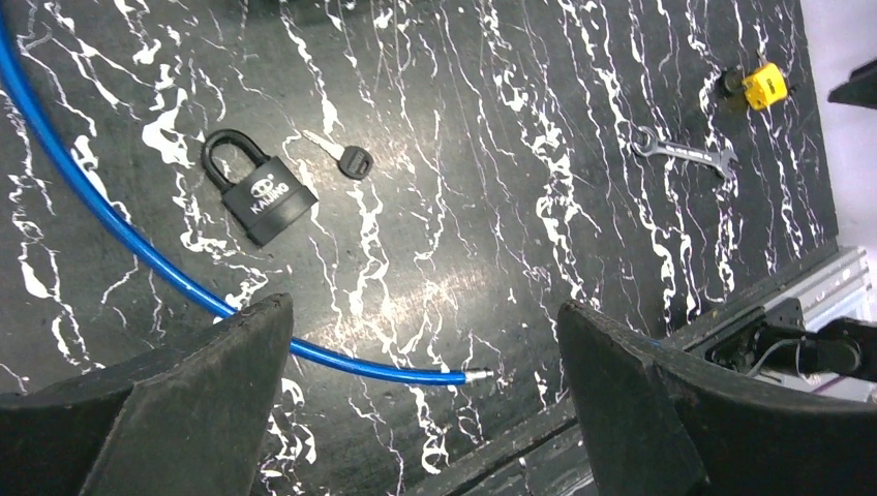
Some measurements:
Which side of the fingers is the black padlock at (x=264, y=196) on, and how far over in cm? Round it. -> 12 centimetres left
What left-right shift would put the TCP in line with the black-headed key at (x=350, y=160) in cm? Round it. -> 7 centimetres left
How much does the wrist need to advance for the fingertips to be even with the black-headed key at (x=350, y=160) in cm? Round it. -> approx. 22 centimetres
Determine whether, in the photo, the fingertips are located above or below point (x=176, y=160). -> below
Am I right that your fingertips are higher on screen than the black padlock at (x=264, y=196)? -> no
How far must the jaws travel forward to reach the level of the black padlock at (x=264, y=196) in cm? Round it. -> approx. 16 centimetres
